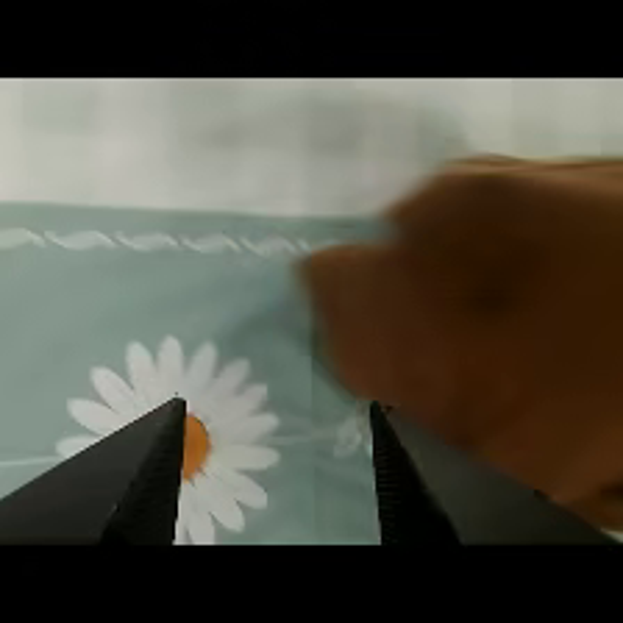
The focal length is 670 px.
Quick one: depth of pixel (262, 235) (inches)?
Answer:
about 15.0 in
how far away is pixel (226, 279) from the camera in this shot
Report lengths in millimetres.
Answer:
about 371 mm
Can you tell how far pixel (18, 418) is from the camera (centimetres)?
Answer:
about 32.5 cm
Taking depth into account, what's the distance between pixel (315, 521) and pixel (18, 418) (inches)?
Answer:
about 6.8 in
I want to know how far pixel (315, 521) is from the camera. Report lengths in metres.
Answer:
about 0.383 m
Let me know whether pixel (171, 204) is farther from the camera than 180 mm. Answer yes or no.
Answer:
yes
